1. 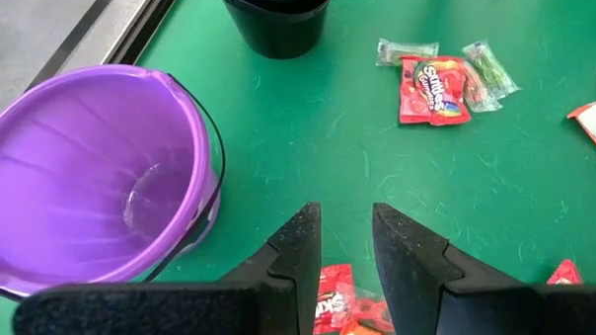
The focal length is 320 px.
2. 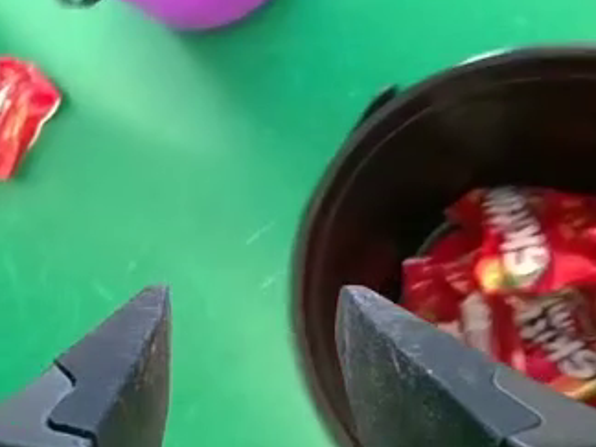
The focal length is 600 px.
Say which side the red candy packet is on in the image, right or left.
right
